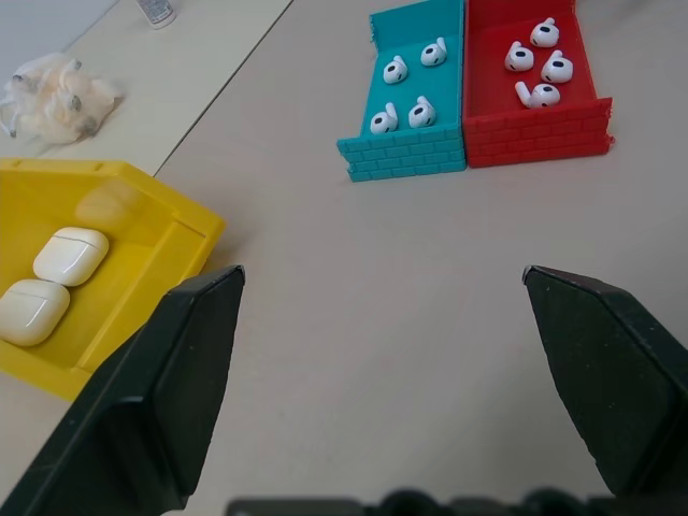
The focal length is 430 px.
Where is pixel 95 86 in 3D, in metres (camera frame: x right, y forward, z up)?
(-0.249, 0.419, 0.176)

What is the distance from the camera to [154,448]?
6.1cm

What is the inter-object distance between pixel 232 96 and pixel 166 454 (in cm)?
36.2

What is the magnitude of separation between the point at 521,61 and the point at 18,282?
1.165 ft

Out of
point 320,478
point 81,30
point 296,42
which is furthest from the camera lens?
point 81,30

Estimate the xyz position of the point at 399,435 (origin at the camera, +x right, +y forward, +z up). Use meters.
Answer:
(0.022, 0.171, -0.070)

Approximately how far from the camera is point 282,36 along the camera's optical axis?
15.95 inches

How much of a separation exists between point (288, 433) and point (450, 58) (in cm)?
26.9

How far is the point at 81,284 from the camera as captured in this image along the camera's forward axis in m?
0.286

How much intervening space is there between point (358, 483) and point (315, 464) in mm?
20

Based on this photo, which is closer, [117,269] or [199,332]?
[199,332]

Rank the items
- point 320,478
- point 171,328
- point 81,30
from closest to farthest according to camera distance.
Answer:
1. point 171,328
2. point 320,478
3. point 81,30

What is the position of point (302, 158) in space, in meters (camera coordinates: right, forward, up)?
(-0.028, 0.291, 0.071)

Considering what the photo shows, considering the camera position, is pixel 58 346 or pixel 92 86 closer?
pixel 58 346

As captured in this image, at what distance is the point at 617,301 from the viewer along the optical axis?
7.4cm

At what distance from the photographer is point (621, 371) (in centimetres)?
6.9

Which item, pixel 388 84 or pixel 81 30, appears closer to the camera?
pixel 388 84

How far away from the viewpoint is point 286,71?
36.6 cm

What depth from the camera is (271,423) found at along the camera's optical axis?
0.630ft

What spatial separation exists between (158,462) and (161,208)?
19.1 cm

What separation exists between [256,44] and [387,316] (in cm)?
33.7

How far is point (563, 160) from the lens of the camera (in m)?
0.221

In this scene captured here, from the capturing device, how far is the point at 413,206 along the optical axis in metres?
0.238
